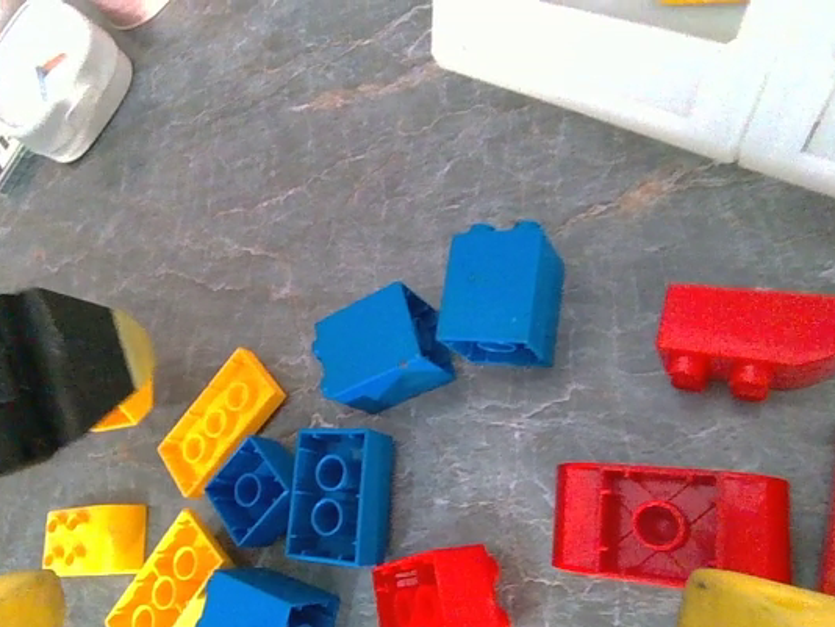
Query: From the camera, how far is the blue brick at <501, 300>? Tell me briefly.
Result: The blue brick at <501, 300> is at a depth of 0.196 metres.
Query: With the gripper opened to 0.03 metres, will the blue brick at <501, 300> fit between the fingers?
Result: no
